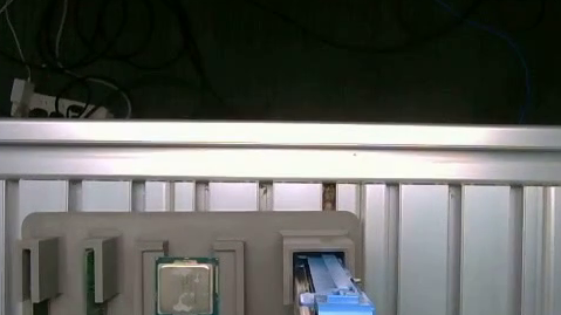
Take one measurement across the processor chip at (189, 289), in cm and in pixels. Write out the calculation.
Actual span ≈ 3.5 cm
Endpoints: (156, 289), (216, 289)
Span in the image = 216 − 156 = 60 px
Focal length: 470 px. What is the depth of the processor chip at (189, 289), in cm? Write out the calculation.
Distance from the camera = focal length × actual span / span in the image = 470 × 3.5 / 60 = 27.4 cm
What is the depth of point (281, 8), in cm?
110.9
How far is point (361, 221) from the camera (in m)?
0.292
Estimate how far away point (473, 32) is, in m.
1.123
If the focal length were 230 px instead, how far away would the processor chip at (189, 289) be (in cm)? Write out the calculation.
Distance from the camera = focal length × actual span / span in the image = 230 × 3.5 / 60 = 13.4 cm
